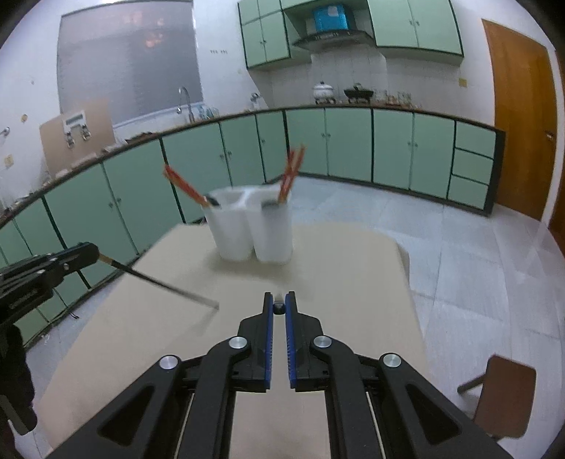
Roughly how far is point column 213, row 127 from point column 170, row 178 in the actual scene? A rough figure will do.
Roughly 59 in
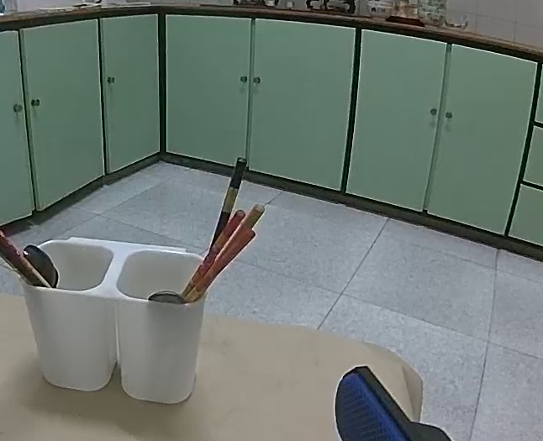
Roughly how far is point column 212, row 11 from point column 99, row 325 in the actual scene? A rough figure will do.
Roughly 83 in
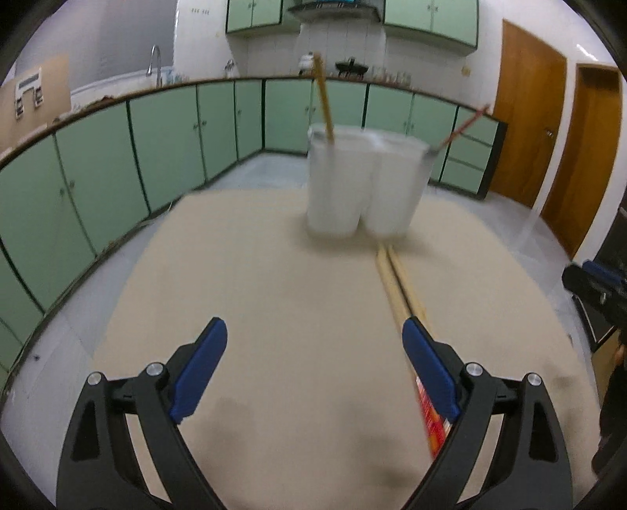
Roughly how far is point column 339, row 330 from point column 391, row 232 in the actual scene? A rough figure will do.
Roughly 7 in
